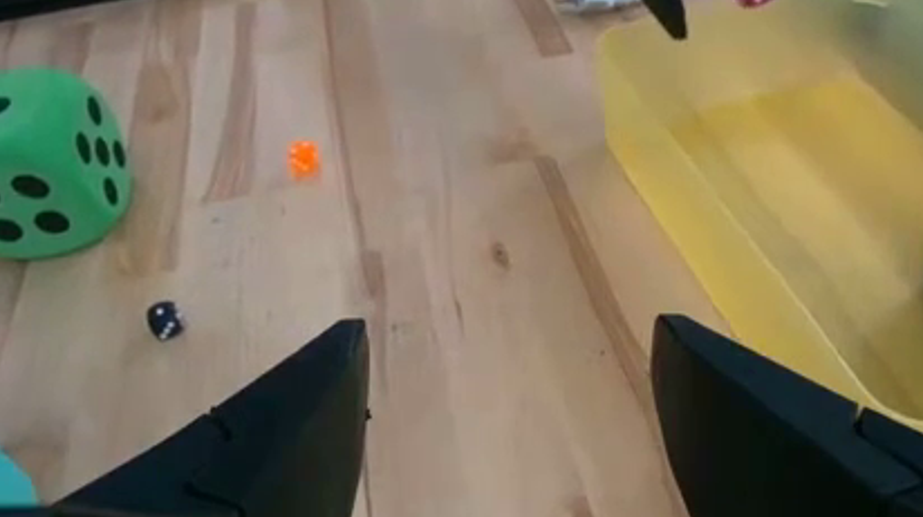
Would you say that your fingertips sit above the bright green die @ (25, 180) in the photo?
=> No
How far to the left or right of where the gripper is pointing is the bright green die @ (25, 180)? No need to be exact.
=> Left: 23 centimetres
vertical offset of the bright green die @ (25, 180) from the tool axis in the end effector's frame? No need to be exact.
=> Down: 5 centimetres
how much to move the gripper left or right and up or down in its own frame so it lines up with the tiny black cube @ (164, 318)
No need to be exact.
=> Left: 16 centimetres and down: 11 centimetres
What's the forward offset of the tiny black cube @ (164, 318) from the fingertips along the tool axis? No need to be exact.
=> ~23 centimetres
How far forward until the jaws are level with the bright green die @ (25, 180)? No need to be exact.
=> ~26 centimetres
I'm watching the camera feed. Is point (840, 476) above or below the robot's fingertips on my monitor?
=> Below
